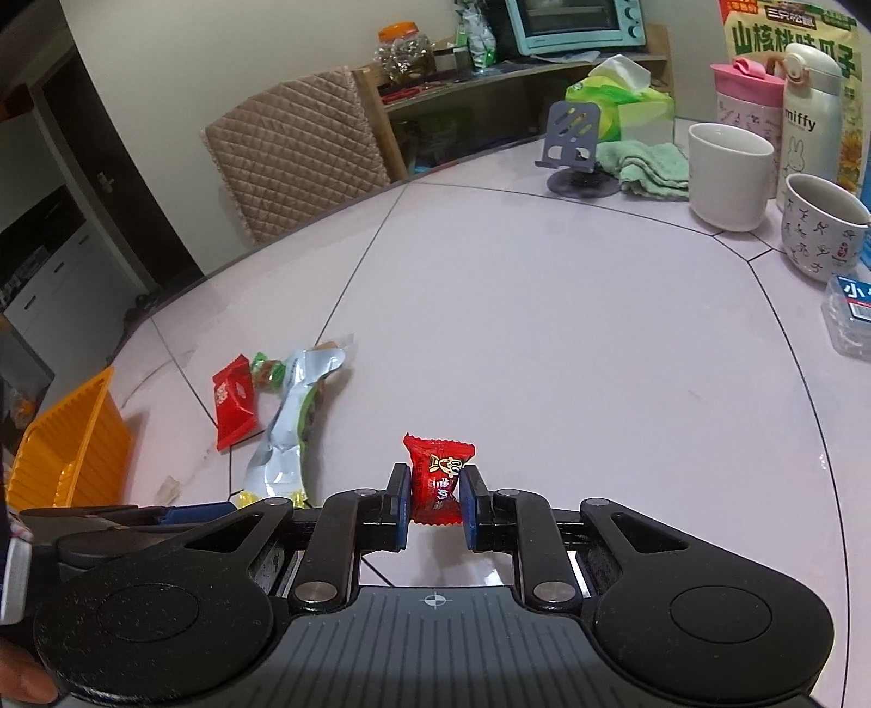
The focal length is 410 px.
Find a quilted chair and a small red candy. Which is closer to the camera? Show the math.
Quilted chair: at (294, 164), depth ≈ 94.5 cm
Small red candy: at (439, 469), depth ≈ 14.2 cm
Compare the depths: 14.2 < 94.5
Closer to the camera: small red candy
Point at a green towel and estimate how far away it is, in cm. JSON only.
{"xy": [648, 169], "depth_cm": 33.3}
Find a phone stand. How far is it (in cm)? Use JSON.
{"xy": [572, 147], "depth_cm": 35.2}
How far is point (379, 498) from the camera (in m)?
0.104
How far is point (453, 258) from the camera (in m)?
0.362
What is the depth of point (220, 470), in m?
0.272
